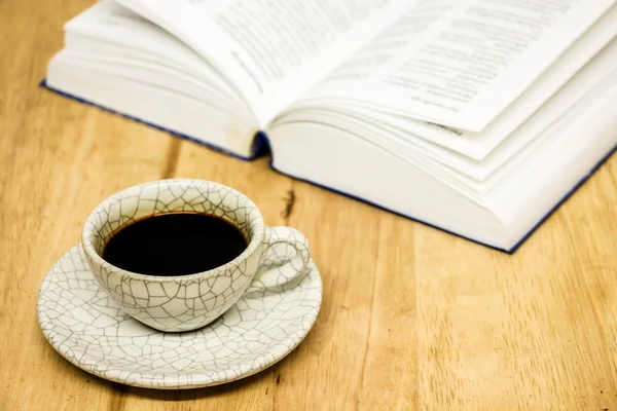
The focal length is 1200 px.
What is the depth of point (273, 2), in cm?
72.3
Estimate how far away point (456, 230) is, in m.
0.630
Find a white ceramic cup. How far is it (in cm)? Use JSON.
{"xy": [201, 286], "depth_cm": 51.0}
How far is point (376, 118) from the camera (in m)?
0.634
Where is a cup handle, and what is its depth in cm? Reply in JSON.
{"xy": [287, 264], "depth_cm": 56.3}
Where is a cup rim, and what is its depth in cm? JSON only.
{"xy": [186, 277], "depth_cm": 50.5}
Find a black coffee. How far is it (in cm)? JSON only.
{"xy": [175, 245], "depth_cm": 54.2}
